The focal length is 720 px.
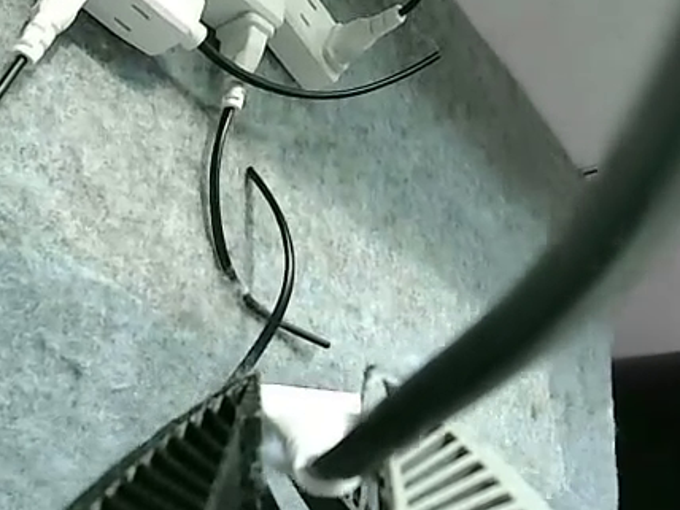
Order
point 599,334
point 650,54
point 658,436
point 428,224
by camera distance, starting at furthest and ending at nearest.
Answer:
point 658,436 > point 599,334 > point 650,54 > point 428,224

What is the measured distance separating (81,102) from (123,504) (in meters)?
0.186

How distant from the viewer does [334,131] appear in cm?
36.8

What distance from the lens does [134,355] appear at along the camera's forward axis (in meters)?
0.247

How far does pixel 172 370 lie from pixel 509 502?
18.6cm

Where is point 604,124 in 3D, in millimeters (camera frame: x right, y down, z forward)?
(231, -113, 645)

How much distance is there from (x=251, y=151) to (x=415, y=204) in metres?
0.139

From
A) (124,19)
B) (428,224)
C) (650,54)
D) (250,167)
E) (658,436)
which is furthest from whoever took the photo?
(658,436)

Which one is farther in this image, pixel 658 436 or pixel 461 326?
pixel 658 436

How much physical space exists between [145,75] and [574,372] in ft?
1.510

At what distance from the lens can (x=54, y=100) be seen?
9.36 inches

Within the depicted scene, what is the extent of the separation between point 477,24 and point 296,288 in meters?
0.312

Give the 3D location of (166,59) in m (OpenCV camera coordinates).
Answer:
(-0.068, -0.076, 0.282)

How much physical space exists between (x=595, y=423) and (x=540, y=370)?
0.407 ft

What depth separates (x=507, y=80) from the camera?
22.82 inches

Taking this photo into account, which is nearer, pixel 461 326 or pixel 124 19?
pixel 124 19

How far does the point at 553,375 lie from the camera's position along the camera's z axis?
1.862ft

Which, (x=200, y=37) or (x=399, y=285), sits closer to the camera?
(x=200, y=37)

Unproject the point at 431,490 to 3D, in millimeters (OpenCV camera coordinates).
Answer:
(13, 32, 97)

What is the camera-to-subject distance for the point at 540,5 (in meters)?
0.524

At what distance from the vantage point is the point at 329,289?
13.55 inches

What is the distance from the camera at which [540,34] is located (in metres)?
0.550

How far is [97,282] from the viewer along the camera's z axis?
24.0cm
